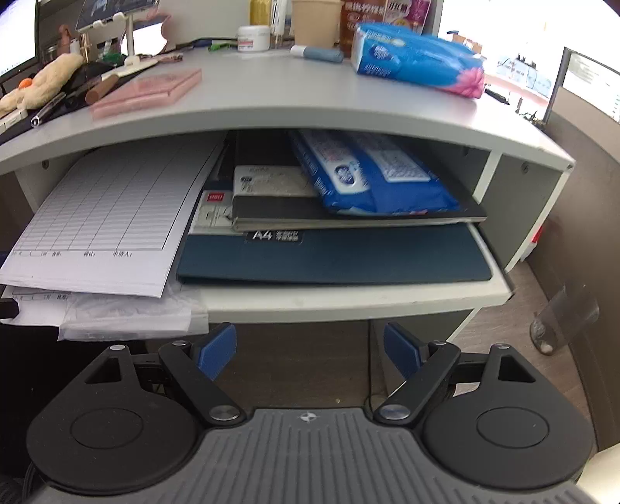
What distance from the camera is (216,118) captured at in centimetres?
17.1

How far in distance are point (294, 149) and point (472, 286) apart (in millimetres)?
192

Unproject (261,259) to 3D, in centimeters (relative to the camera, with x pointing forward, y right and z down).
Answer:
(19.5, -3.2, -0.1)

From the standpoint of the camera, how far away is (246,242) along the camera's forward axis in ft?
0.67

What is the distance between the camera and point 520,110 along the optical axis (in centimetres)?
238.4

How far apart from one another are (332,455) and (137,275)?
17.6 centimetres

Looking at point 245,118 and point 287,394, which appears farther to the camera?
point 287,394

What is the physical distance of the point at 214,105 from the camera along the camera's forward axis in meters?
0.17

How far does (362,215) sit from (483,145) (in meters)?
0.12

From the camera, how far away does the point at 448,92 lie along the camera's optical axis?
0.869ft

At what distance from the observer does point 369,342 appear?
34.38 inches

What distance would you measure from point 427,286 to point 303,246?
9.7 cm

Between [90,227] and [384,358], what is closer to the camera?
[90,227]

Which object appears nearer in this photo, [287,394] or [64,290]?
[64,290]

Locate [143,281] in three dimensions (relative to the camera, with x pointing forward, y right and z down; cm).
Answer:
(16.8, -10.8, 1.4)

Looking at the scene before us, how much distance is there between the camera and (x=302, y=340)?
0.87 meters

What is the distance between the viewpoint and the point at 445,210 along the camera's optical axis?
21.7cm

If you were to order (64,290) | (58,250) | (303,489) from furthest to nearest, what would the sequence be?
(58,250)
(64,290)
(303,489)

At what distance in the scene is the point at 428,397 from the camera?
6.0cm

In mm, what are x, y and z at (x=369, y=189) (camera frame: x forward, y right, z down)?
(202, 44, -51)

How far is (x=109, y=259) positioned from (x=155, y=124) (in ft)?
0.34

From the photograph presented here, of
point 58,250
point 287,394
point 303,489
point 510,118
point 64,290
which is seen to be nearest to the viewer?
point 303,489

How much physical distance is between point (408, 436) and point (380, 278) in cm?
15.5
